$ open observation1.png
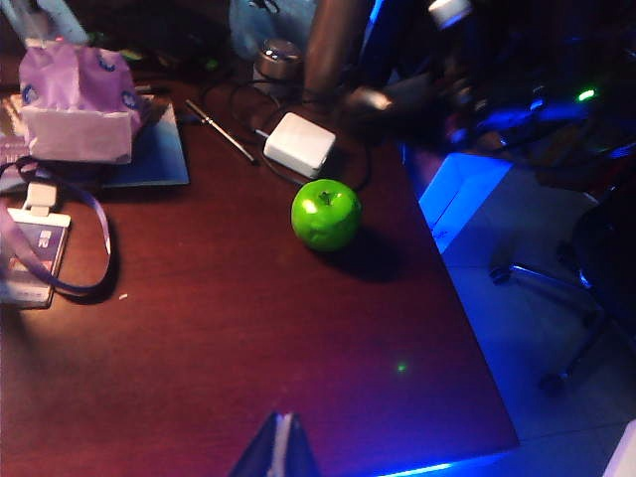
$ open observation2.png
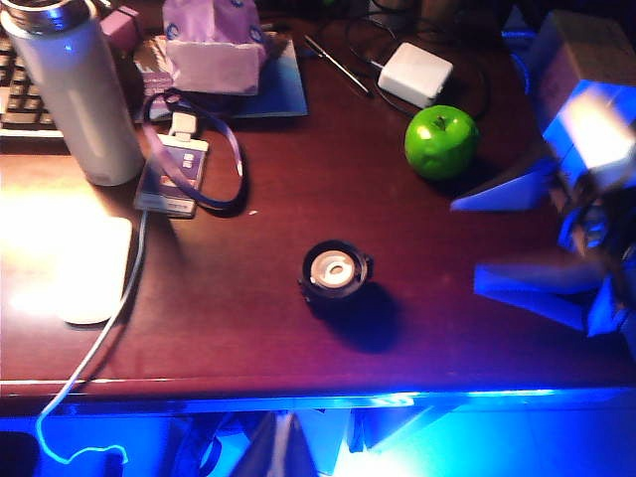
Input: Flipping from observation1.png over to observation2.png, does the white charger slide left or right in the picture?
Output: Right.
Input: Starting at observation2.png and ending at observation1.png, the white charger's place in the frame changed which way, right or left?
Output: Left.
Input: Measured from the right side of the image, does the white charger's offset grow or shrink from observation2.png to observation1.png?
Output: Grow.
